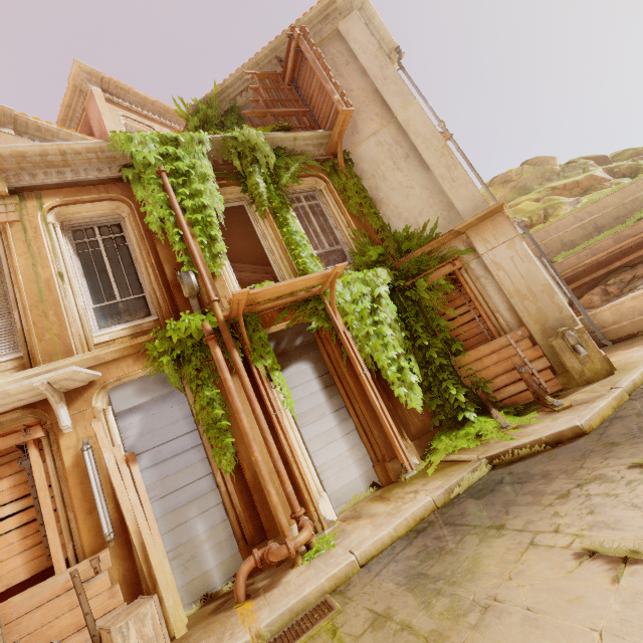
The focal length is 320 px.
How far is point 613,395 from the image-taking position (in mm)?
5566

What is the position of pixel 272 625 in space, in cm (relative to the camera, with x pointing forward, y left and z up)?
(382, 58, -361)

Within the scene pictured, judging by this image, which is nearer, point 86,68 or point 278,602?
point 278,602

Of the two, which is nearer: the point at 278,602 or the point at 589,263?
the point at 278,602

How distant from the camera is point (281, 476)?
5477 millimetres

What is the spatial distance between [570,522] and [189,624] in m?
5.29

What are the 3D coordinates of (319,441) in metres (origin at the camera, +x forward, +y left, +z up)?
(6.70, 0.03, -2.50)

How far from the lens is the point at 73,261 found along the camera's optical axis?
6621 mm

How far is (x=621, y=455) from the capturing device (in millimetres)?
4078

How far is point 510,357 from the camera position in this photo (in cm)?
759

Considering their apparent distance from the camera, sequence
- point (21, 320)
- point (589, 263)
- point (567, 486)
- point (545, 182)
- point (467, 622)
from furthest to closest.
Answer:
point (545, 182) > point (589, 263) > point (21, 320) > point (567, 486) > point (467, 622)

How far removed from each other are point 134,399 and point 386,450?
16.6 feet

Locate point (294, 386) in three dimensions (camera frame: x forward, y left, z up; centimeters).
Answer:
(699, 58, -141)

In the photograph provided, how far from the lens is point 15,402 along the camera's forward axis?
499 centimetres

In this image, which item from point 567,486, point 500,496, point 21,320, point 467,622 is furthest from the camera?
point 21,320

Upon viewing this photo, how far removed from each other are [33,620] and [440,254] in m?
9.90

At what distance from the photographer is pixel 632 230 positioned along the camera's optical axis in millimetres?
11078

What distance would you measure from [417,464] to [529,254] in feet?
18.1

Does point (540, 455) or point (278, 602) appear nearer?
point (278, 602)

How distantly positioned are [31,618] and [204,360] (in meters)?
4.08

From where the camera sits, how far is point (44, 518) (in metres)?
4.78

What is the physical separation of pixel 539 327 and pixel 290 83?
33.4 ft

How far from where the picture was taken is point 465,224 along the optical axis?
26.4ft
